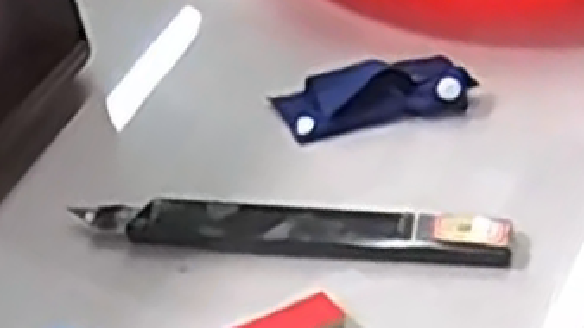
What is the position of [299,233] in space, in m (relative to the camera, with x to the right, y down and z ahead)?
(0.002, 0.022, 0.396)

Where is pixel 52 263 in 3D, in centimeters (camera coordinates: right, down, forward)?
(-7.6, 3.2, 40.6)

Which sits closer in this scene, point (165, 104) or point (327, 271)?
point (327, 271)

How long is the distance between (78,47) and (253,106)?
0.217ft

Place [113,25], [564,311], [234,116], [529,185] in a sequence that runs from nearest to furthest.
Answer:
[564,311] → [529,185] → [234,116] → [113,25]

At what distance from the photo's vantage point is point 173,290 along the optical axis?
39.5cm

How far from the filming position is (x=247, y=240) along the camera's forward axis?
1.304 feet

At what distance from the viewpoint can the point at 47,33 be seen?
449 mm

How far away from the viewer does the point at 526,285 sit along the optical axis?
0.384 metres

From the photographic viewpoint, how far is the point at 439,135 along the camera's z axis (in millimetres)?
428

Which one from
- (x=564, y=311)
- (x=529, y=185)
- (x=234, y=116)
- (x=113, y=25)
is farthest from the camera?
(x=113, y=25)

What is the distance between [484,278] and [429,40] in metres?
0.113

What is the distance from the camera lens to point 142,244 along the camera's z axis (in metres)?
0.406

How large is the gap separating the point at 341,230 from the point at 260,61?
0.091m

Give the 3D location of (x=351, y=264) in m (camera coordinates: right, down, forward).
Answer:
(0.019, 0.032, 0.395)

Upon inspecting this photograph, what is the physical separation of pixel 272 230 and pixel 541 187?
90mm

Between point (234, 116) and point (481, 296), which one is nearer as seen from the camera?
point (481, 296)

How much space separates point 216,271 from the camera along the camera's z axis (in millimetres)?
396

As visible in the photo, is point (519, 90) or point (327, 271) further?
point (519, 90)

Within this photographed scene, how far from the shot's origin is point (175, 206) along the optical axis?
0.409 m

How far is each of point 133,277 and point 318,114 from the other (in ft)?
0.285

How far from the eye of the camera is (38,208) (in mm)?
425

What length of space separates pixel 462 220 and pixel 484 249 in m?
0.012
